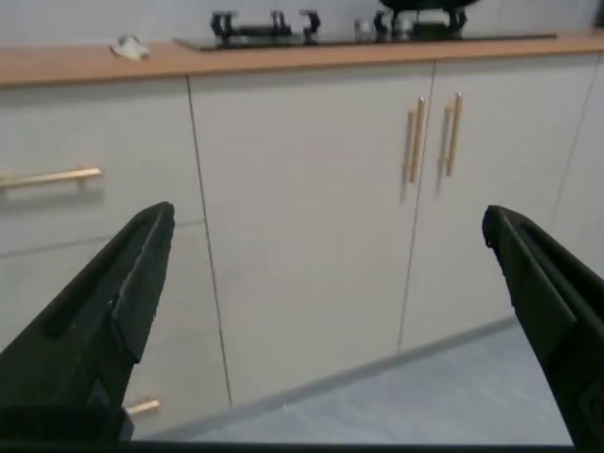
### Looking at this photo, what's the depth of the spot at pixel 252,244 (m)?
Around 0.747 m.

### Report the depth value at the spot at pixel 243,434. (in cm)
Looks like 94.8 cm.

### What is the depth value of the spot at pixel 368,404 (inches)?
The spot at pixel 368,404 sits about 40.2 in away.

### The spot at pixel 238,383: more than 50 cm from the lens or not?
Yes

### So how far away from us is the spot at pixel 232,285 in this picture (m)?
Depth: 0.769 m.

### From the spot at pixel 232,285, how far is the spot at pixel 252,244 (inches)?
Close to 3.5 in.

